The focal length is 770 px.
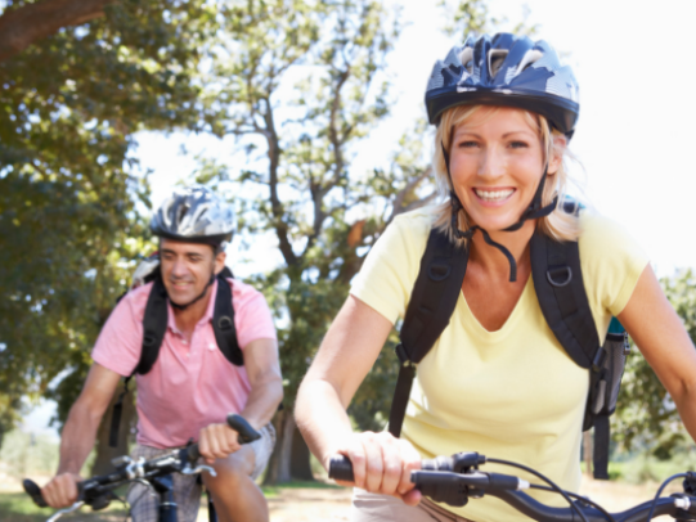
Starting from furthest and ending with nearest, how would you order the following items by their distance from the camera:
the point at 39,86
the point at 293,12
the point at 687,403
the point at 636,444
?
1. the point at 636,444
2. the point at 293,12
3. the point at 39,86
4. the point at 687,403

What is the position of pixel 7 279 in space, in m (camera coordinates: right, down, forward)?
(-4.98, 0.27, 11.49)

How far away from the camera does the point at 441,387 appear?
2258 millimetres

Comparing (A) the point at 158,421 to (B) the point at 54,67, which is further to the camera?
(B) the point at 54,67

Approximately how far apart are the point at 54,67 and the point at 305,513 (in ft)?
29.7

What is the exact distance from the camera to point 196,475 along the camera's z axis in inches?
140

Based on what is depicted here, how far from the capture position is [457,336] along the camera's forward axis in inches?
90.5

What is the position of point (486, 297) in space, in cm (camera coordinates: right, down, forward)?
(44, 11, 241)

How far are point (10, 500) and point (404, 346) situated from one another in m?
13.0

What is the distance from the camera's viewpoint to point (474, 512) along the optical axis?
7.37 feet

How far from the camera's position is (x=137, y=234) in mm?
17417

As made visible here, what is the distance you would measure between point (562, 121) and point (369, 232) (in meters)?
21.9

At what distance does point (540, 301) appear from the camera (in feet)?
7.42

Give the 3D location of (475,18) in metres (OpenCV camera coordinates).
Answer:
(3.69, -7.03, 22.28)

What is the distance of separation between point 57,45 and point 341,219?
530 inches

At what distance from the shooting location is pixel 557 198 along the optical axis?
2462 millimetres

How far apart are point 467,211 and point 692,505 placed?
3.38ft

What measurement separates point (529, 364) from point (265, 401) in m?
1.60

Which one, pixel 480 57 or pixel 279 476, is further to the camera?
pixel 279 476

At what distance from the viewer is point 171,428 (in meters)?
3.86

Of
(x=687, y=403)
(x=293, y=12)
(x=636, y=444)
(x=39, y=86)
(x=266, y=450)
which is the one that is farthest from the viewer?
(x=636, y=444)

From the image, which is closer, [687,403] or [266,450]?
[687,403]

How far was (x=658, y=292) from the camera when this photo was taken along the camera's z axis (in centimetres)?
228
